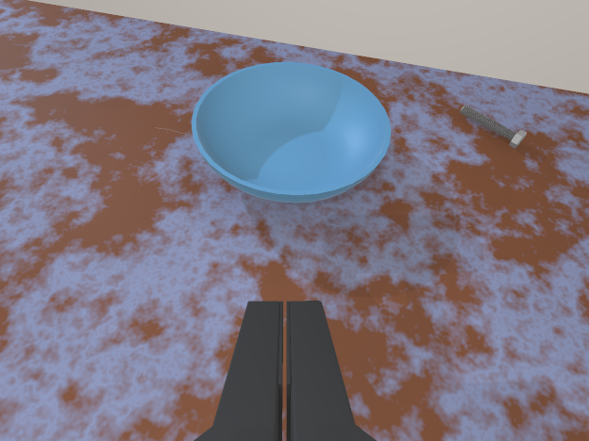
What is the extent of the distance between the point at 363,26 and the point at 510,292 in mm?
619

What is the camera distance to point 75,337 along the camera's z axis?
200 millimetres

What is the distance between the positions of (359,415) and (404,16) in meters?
0.687

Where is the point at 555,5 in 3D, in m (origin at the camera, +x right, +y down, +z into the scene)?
(0.424, -0.350, 0.606)

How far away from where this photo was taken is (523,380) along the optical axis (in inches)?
7.83

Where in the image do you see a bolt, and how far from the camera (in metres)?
[495, 126], 0.306 metres

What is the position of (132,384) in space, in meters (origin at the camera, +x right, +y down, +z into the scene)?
(-0.081, 0.082, 0.188)

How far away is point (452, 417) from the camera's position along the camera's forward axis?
0.612ft

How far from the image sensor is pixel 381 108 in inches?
10.56

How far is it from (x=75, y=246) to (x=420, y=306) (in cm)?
21.2

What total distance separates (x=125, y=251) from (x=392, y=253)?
0.168m

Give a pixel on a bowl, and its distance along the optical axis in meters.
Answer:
(291, 131), 0.296 meters

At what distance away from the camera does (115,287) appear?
21.7 cm

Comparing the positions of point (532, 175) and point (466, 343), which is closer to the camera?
point (466, 343)

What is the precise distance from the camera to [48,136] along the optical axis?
0.934 ft

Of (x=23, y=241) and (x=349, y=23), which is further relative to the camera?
(x=349, y=23)

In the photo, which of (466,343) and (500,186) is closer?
(466,343)

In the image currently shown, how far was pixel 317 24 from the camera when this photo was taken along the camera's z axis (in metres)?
0.710

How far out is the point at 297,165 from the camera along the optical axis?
275 mm
